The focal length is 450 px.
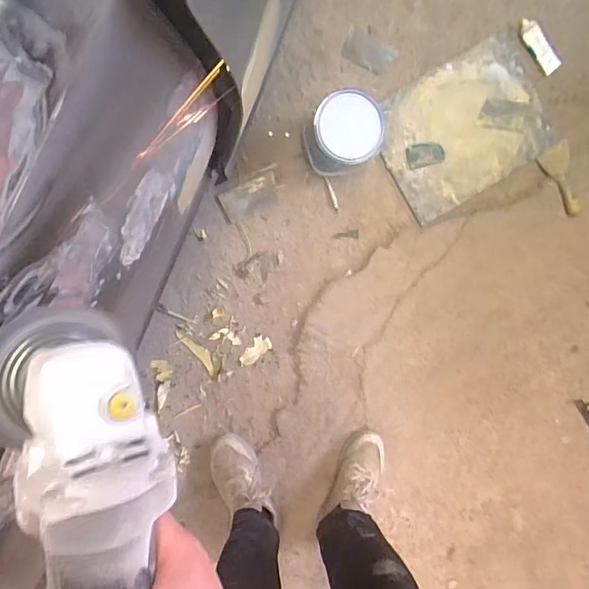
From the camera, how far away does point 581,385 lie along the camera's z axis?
1231mm

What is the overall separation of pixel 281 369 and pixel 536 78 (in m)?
1.00

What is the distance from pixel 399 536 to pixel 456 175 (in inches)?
37.29

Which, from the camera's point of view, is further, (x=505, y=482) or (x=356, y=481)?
(x=505, y=482)

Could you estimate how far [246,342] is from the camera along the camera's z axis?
113.0 cm

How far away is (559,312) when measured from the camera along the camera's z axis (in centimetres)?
119.3

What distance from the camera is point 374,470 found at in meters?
1.10

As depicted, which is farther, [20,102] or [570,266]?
[570,266]

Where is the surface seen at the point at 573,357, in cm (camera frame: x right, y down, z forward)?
(74.2, 16.6, 119.9)

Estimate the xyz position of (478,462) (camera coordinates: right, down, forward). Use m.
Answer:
(0.487, 0.444, 1.195)

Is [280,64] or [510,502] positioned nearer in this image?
[280,64]

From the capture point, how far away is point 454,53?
1.15 meters

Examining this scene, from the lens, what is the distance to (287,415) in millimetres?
1151

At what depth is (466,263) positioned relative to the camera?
3.819ft

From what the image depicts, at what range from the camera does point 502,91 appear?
114.1 centimetres

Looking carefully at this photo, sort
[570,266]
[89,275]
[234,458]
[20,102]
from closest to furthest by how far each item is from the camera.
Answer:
[20,102], [89,275], [234,458], [570,266]

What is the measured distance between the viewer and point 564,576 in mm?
1247

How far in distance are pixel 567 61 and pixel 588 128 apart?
0.597ft

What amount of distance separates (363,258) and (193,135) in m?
0.77

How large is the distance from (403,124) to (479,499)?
3.290 ft

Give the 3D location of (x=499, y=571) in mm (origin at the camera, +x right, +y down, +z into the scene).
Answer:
(566, 763, 1244)

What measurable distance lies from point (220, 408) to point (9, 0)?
1.04 metres

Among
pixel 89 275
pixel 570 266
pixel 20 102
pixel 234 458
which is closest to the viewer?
pixel 20 102
